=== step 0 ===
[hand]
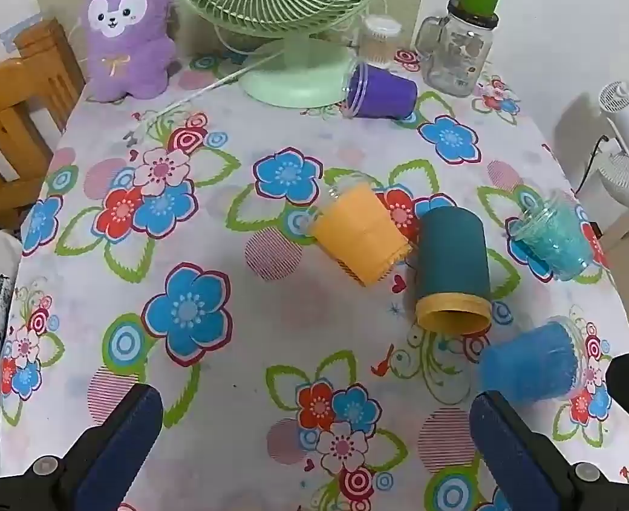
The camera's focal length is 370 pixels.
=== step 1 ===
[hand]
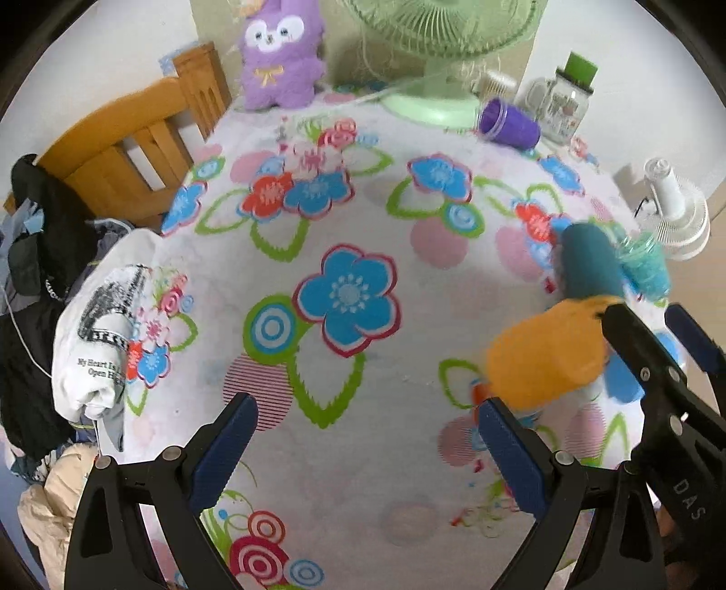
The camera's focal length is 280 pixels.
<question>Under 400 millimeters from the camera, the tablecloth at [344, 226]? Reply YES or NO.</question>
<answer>YES</answer>
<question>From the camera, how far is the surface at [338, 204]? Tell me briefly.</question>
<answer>260 millimeters or so.</answer>
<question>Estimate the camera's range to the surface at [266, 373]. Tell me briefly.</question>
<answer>Somewhere near 201 millimeters.</answer>
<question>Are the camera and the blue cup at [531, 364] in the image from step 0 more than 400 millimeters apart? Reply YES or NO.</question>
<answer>NO</answer>
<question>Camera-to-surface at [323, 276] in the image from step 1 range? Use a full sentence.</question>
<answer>The camera is 231 millimeters from the surface at [323, 276] in the image from step 1.</answer>
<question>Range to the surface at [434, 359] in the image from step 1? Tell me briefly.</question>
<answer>I'd estimate 207 millimeters.</answer>
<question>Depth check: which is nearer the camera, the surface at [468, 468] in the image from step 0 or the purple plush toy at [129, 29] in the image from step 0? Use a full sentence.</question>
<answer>The closer one is the surface at [468, 468] in the image from step 0.</answer>
